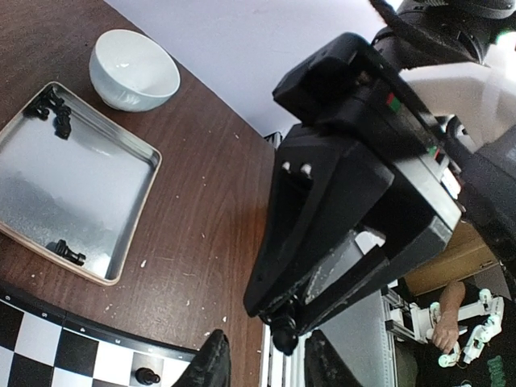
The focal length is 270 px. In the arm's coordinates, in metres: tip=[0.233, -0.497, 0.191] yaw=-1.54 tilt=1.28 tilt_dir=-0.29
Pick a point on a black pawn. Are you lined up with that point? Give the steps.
Black pawn: pixel (142, 376)
Where the gripper would land if it went straight down: (123, 354)
Offset right in the picture: about 0.019 m
Offset up in the picture: about -0.016 m
Picture right, in the arm's axes = (cos(yaw), sin(yaw)) = (cos(-1.54), sin(-1.54)) = (0.031, -1.000)
Picture up, in the arm's axes = (-sin(yaw), cos(yaw)) = (1.000, 0.031)
Move = offset right * picture right + offset up * picture up = 0.019 * (0.031, -1.000) + (-0.016) * (1.000, 0.031) = (-0.015, -0.019) m
Target = tip + move = (0.233, -0.497) + (-0.015, -0.019) = (0.218, -0.516) m
Length of the move = sqrt((-0.015)^2 + (-0.019)^2) = 0.024 m
Lined up (within 0.02 m)? 0.024 >= 0.02, so no
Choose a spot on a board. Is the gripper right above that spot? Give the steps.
Board: pixel (52, 347)
Where the gripper would land if it went straight down: (123, 354)
Offset right in the picture: about -0.059 m
Offset up in the picture: about -0.012 m, after correcting for the viewing angle (in raw pixels, the point is above the landing spot)
Picture right, in the arm's axes = (cos(yaw), sin(yaw)) = (cos(-1.54), sin(-1.54)) = (0.031, -1.000)
Picture up, in the arm's axes = (-sin(yaw), cos(yaw)) = (1.000, 0.031)
Move = offset right * picture right + offset up * picture up = -0.059 * (0.031, -1.000) + (-0.012) * (1.000, 0.031) = (-0.014, 0.059) m
Target = tip + move = (0.233, -0.497) + (-0.014, 0.059) = (0.219, -0.438) m
Length of the move = sqrt((-0.014)^2 + 0.059^2) = 0.061 m
Lined up (within 0.02 m)? 0.061 >= 0.02, so no
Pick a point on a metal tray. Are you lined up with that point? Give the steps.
Metal tray: pixel (77, 189)
Where the gripper would land if it went straight down: (123, 354)
Offset right in the picture: about -0.088 m
Offset up in the picture: about 0.132 m
Picture right, in the arm's axes = (cos(yaw), sin(yaw)) = (cos(-1.54), sin(-1.54)) = (0.031, -1.000)
Picture up, in the arm's axes = (-sin(yaw), cos(yaw)) = (1.000, 0.031)
Move = offset right * picture right + offset up * picture up = -0.088 * (0.031, -1.000) + 0.132 * (1.000, 0.031) = (0.129, 0.092) m
Target = tip + move = (0.233, -0.497) + (0.129, 0.092) = (0.362, -0.405) m
Length of the move = sqrt(0.129^2 + 0.092^2) = 0.158 m
Lined up (within 0.02 m)? 0.158 >= 0.02, so no
